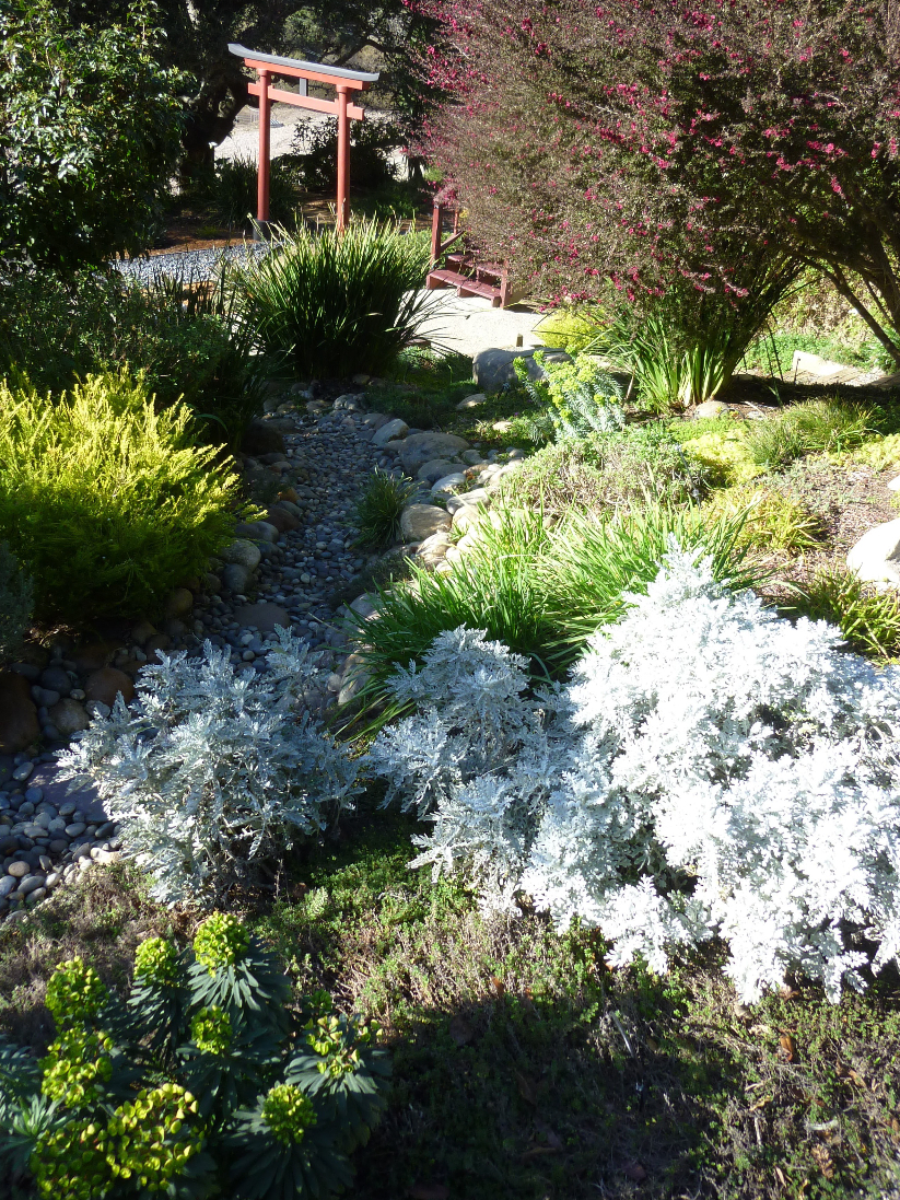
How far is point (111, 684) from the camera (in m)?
3.225
